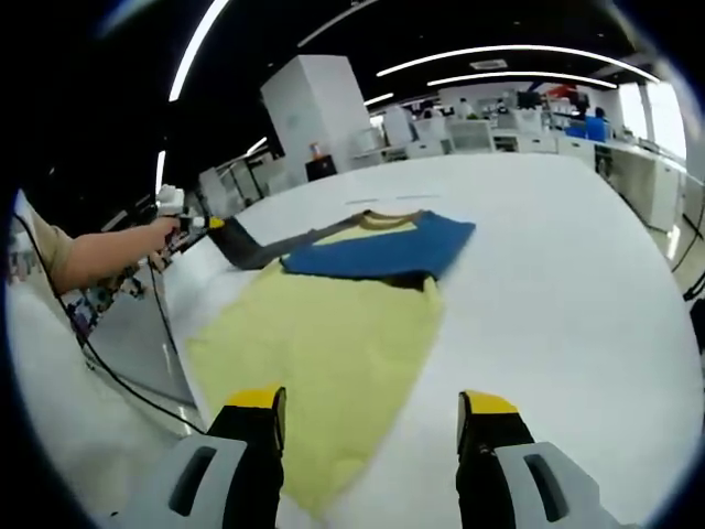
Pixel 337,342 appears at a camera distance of 21.3cm.
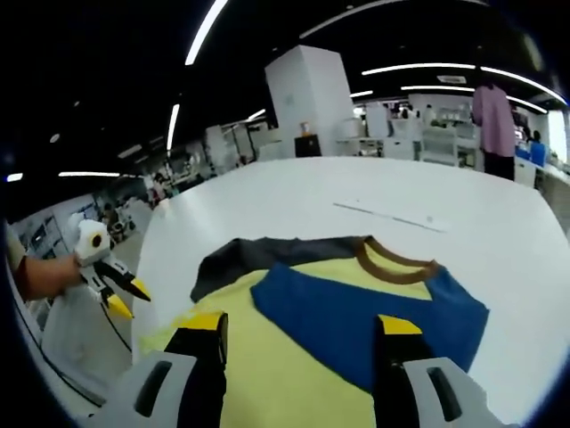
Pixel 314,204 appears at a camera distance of 51.3cm.
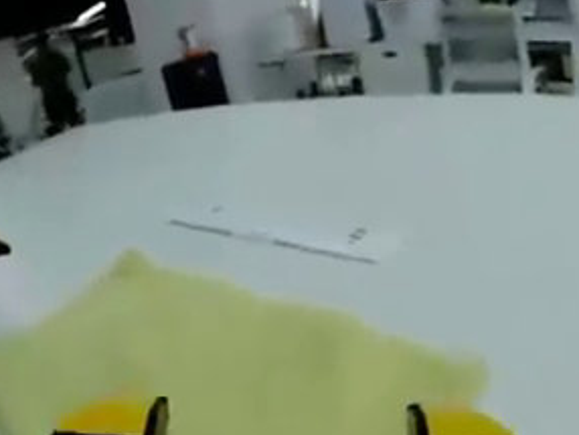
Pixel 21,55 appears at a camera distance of 417.7cm.
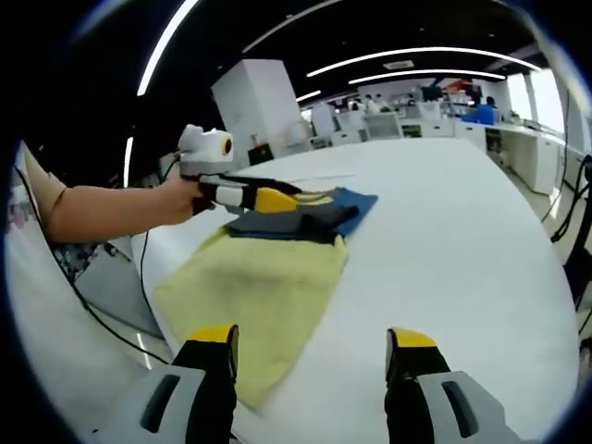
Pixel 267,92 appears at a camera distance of 248.7cm.
